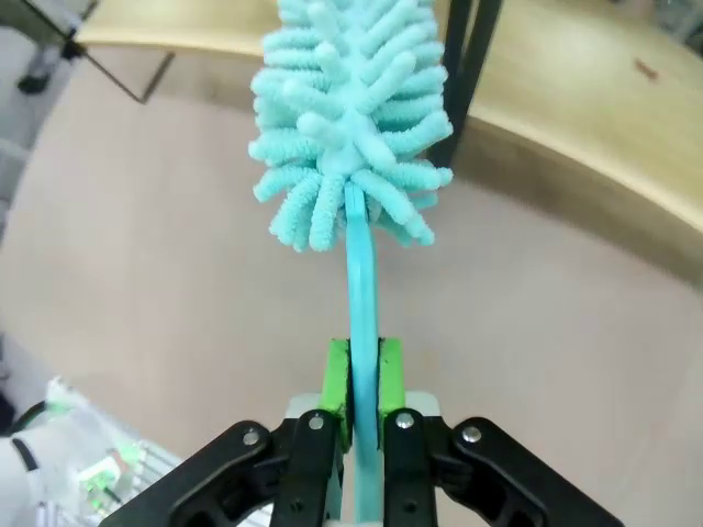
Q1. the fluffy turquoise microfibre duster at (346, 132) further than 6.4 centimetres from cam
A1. Yes.

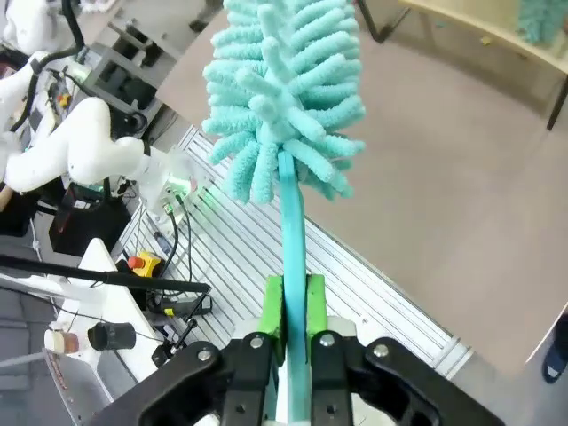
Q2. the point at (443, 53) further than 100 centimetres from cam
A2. No.

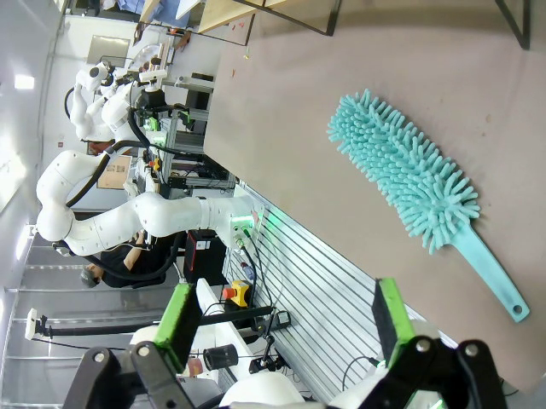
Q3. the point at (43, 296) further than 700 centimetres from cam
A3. No.

